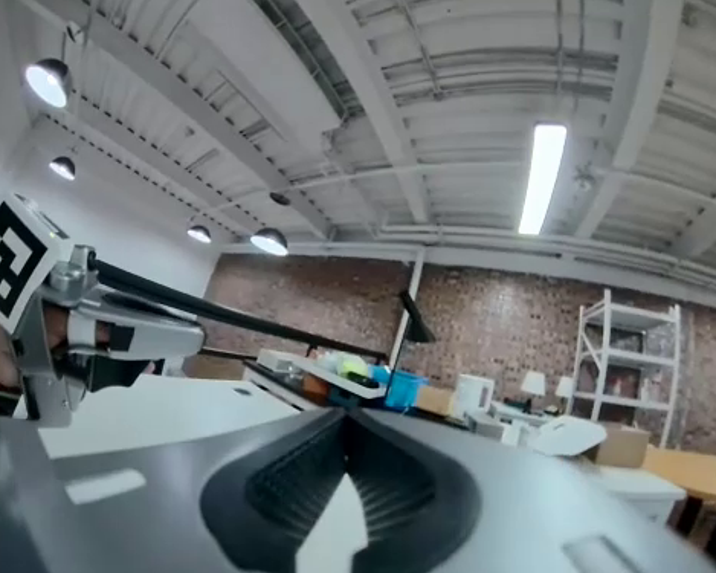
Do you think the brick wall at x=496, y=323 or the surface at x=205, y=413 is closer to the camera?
the surface at x=205, y=413
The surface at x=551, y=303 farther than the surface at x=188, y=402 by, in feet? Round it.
approx. 6ft
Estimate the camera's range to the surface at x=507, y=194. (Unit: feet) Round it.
approx. 7ft
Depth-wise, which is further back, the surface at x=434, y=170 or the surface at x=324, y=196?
the surface at x=324, y=196
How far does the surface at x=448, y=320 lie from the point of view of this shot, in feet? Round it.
approx. 9ft
